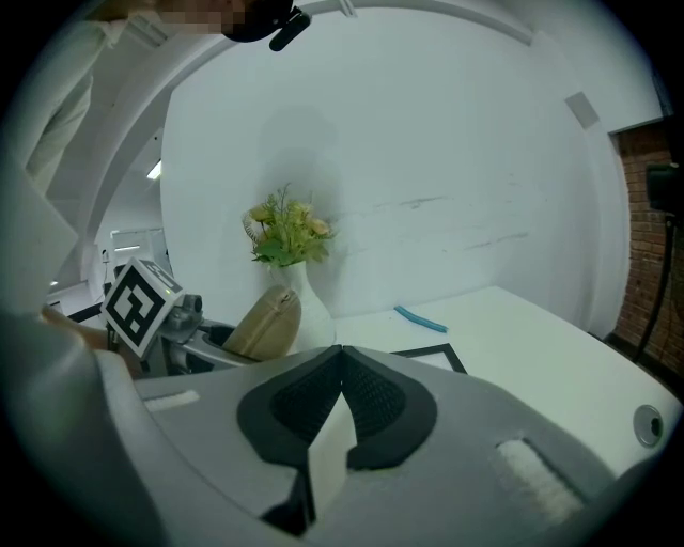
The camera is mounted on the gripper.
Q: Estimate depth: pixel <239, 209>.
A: 42.6 centimeters
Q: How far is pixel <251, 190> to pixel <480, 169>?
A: 66.7 centimeters
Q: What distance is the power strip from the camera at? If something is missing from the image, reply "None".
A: None
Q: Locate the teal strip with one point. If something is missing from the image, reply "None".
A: <421, 321>
